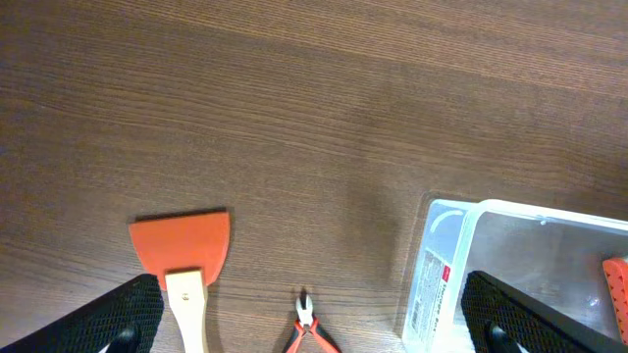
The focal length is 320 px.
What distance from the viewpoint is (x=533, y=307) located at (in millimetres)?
69

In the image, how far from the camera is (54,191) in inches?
12.37

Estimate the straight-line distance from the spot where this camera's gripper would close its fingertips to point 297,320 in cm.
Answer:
25.9

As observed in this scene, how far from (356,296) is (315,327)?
0.053 m

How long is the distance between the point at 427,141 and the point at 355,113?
81mm

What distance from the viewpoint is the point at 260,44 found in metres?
0.318

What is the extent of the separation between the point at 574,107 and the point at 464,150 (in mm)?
130

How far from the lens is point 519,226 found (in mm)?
342

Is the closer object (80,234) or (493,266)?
(80,234)

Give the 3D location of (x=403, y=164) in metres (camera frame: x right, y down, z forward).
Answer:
(0.092, -0.013, 0.331)

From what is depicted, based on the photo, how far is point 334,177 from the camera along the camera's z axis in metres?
0.328

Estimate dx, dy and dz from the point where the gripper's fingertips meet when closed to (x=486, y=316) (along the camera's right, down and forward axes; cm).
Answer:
(4.6, 0.3, -1.2)

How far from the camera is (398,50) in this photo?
32.5 cm

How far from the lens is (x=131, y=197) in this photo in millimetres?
318

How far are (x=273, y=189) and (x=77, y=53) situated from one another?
0.234 metres

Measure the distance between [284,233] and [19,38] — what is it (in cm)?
32.0

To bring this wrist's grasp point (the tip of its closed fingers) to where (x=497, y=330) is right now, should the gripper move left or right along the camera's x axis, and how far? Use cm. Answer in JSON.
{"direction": "right", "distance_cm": 4.8}

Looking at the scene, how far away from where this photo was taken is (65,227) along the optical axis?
0.316m

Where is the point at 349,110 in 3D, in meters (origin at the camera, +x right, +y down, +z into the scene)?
(0.035, -0.068, 0.326)

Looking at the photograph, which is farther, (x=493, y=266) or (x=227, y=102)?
(x=493, y=266)

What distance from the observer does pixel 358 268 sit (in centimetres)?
33.4

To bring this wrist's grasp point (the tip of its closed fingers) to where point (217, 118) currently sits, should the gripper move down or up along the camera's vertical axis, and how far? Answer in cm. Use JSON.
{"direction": "up", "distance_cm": 9.3}

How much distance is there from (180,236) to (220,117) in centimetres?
12.6

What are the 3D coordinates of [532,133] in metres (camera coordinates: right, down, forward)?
(0.232, -0.046, 0.337)
